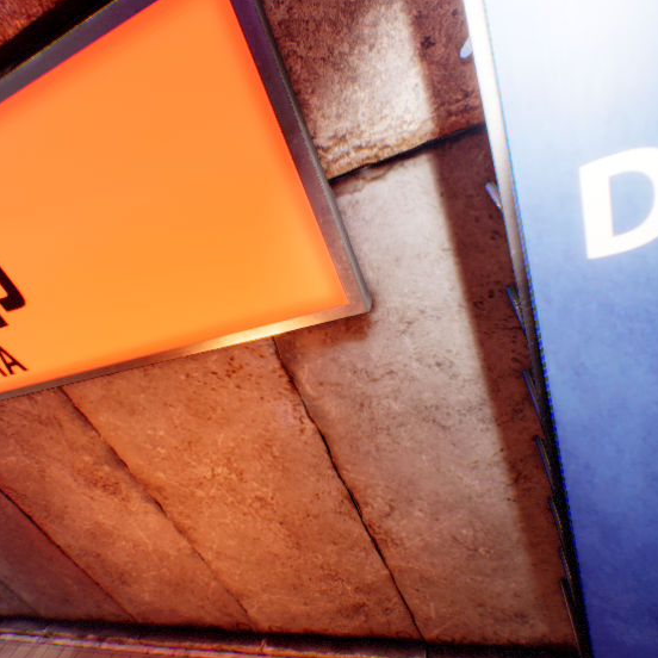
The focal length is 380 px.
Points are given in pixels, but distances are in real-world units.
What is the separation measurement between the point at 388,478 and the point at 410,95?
8.23 ft

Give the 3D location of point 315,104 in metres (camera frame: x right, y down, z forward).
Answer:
(-0.06, -1.02, 1.71)

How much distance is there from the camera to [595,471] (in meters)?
1.62

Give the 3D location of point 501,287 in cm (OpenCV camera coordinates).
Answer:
(92, -22, 199)

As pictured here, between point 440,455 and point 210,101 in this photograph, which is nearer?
point 210,101

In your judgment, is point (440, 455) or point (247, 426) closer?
point (440, 455)

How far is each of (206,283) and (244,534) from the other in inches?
108

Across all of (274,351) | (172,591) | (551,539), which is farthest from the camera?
(172,591)

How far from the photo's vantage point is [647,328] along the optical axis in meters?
1.26

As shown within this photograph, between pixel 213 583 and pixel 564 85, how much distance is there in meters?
5.31

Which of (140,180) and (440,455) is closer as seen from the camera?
(140,180)

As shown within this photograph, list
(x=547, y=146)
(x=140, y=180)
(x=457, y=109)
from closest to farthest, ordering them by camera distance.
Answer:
(x=547, y=146), (x=457, y=109), (x=140, y=180)

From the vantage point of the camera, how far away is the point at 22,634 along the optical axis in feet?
21.3

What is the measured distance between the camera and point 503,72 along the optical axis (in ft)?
3.29

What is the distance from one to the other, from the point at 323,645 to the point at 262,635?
0.85 m

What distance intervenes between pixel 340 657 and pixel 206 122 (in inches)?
212

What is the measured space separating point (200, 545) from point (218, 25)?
4.37 m

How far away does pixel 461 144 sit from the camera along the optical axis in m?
1.70

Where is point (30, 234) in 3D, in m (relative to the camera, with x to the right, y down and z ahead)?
(-1.76, -0.57, 2.30)

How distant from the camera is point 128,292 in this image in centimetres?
236

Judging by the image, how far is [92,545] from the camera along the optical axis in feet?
15.1

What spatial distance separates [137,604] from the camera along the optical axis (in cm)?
520

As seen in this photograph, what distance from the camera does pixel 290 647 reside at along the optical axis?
459cm
